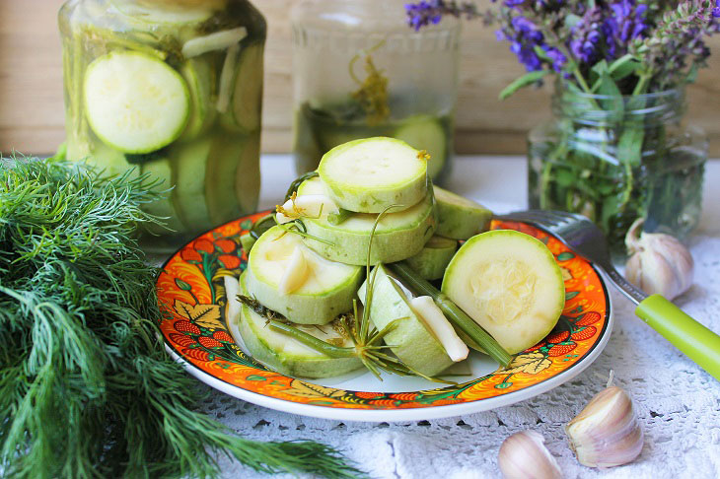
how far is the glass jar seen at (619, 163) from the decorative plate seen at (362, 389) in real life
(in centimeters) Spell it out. Twenty-three centimetres.
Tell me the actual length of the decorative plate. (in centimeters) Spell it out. Eighteen centimetres.
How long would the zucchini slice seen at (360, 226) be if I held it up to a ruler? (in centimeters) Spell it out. Five centimetres.
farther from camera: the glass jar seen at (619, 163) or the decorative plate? The glass jar.
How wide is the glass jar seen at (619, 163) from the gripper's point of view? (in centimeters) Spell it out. Eight centimetres.
